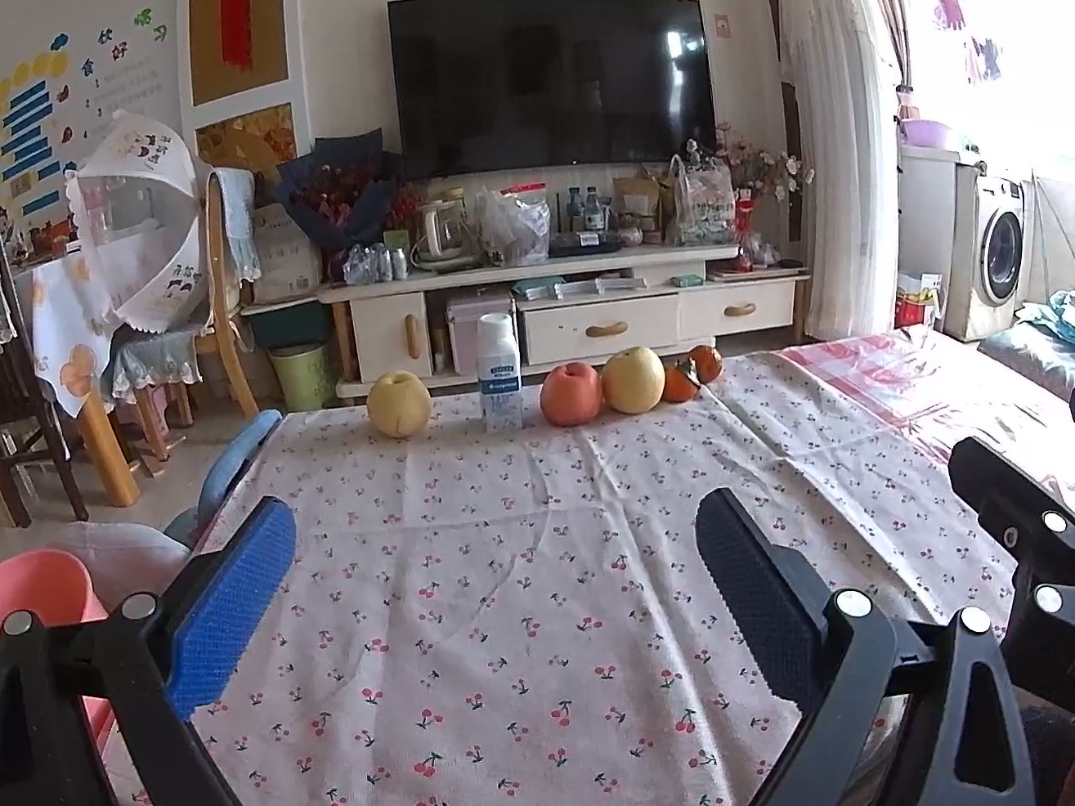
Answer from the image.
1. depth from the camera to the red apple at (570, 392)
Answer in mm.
Close to 571 millimetres.
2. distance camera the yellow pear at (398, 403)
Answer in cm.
The depth is 58.5 centimetres.
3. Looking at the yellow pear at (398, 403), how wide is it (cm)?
Something like 7.9 centimetres.
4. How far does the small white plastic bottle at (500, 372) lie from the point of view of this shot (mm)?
That's 573 millimetres.
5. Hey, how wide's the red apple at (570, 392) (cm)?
Approximately 7.5 centimetres.
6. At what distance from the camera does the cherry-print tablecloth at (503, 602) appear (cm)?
It's about 34.5 centimetres away.
